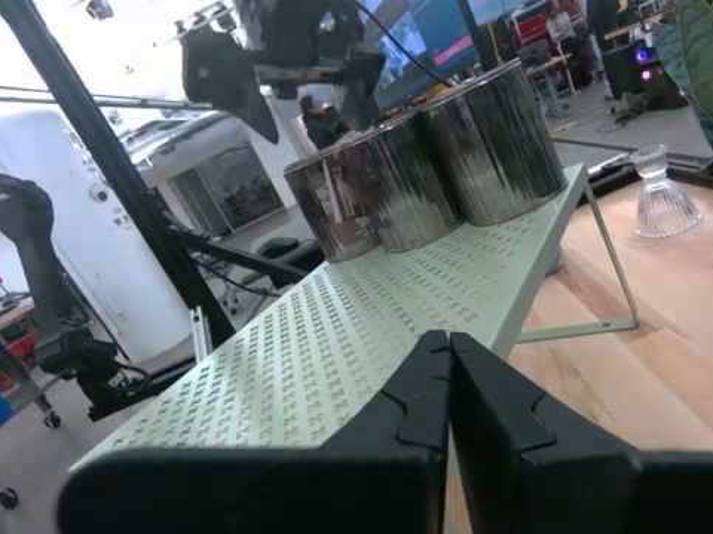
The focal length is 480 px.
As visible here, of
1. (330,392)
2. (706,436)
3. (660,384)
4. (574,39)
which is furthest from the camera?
(574,39)

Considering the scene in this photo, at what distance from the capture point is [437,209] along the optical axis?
0.364 meters

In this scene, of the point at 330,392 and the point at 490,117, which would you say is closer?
the point at 330,392

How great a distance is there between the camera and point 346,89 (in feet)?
1.637

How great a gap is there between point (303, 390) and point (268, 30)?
13.79 inches

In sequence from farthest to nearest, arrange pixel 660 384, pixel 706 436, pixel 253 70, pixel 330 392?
1. pixel 253 70
2. pixel 660 384
3. pixel 706 436
4. pixel 330 392

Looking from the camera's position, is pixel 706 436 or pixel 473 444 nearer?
pixel 473 444

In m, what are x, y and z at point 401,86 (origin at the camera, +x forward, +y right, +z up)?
(1.198, 0.115, 0.450)

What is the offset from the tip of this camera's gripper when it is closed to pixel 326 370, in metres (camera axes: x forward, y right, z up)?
(0.137, -0.035, -0.033)

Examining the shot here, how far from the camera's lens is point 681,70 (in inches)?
11.82

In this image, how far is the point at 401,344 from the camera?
0.771ft

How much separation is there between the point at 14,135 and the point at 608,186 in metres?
3.945

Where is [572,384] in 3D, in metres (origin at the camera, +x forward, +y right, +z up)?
(0.372, 0.174, -0.095)

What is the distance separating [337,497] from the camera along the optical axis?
0.035 metres

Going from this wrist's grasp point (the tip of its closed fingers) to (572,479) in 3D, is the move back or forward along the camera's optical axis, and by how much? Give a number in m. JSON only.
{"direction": "back", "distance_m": 0.063}

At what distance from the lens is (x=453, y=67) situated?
1.025 metres

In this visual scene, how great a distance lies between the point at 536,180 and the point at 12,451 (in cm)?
394.1

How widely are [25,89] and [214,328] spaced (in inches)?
162.79

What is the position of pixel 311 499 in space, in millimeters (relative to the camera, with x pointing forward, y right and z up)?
(35, -3, -17)

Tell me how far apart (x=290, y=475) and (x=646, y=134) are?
3557mm

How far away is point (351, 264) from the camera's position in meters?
0.412

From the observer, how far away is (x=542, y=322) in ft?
1.558

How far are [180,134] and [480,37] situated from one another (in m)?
3.741

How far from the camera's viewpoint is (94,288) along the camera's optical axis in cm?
368.3

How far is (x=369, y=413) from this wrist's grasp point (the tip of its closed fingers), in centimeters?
4.4

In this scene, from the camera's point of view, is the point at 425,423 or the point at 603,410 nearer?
the point at 425,423

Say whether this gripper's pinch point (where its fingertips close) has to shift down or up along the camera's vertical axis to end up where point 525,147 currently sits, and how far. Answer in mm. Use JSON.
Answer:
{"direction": "up", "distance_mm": 100}
